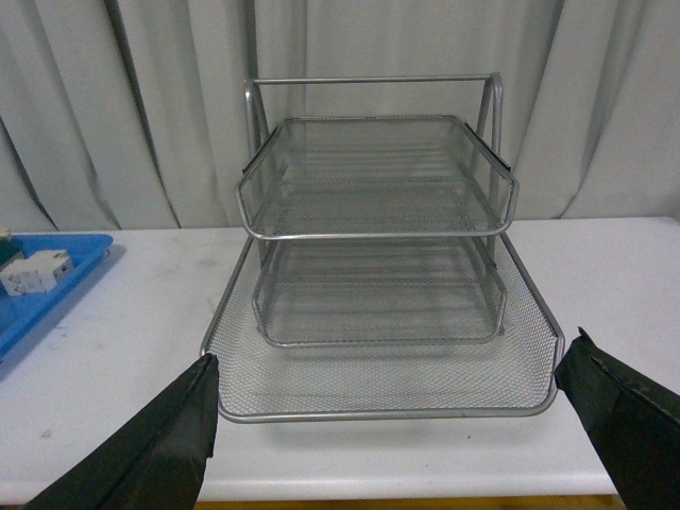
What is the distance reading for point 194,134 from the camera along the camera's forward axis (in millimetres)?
641

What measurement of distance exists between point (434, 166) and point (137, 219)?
50.5 cm

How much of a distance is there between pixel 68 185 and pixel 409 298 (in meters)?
0.578

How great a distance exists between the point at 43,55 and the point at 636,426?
75.3 cm

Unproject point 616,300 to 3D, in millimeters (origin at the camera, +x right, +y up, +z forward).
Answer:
(363, -53, 551)

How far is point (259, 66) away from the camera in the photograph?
0.579 m

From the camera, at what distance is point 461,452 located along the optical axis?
14.35 inches

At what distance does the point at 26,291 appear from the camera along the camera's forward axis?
0.596 m

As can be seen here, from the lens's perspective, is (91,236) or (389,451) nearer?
(389,451)

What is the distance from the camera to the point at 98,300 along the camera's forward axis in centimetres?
58.4

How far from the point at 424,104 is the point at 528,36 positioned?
0.533ft

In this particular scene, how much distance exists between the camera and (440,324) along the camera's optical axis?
1.691ft

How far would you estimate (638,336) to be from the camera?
1.605 ft

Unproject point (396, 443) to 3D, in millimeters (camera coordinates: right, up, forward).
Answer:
(50, -163, 374)

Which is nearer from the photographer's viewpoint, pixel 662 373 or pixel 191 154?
pixel 662 373

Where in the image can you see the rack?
(372, 213)

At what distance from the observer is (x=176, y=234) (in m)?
0.756

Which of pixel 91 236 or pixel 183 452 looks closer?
pixel 183 452
